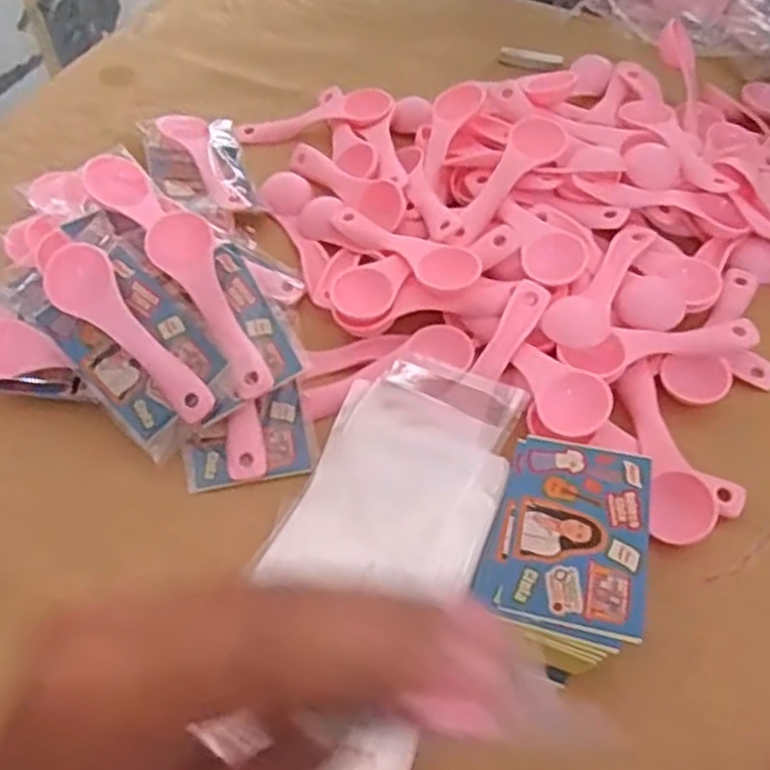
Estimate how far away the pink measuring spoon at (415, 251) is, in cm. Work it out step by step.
Edge pixels: (331, 224), (480, 276)
Actual size across the view ≈ 9.4 cm
Size in pixels = √((480 - 331)² + (276 - 224)²) = 158 px
Focal length ≈ 790 px
Depth = focal length × actual size / size in pixels = 790 × 9.4 / 158 = 47.0 cm
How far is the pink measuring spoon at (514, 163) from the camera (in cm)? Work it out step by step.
Edge pixels: (563, 127), (454, 236)
Actual size across the view ≈ 9.4 cm
Size in pixels = √((563 - 454)² + (236 - 127)²) = 154 px
Depth = focal length × actual size / size in pixels = 790 × 9.4 / 154 = 48.2 cm
